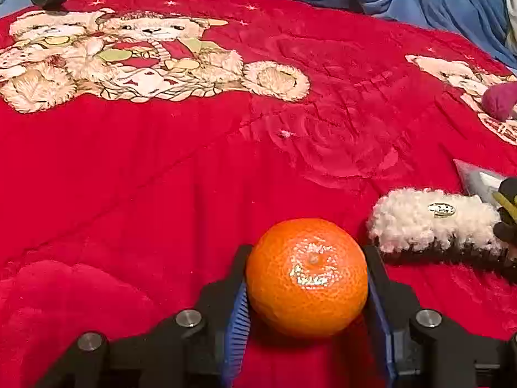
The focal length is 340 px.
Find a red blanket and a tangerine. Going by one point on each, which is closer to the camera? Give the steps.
Red blanket: at (63, 179), depth ≈ 13.4 cm
Tangerine: at (306, 267), depth ≈ 9.3 cm
Comparison: 9.3 < 13.4
Closer to the camera: tangerine
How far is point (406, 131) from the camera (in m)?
0.275
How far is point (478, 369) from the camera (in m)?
0.062
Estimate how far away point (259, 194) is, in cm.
16.7
